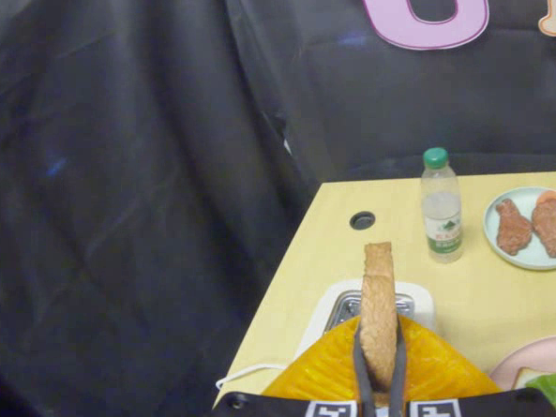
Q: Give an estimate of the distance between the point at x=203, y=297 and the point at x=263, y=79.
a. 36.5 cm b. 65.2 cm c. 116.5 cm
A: b
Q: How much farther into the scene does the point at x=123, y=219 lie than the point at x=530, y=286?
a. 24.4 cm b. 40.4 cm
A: a
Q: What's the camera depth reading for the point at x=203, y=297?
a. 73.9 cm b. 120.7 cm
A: a
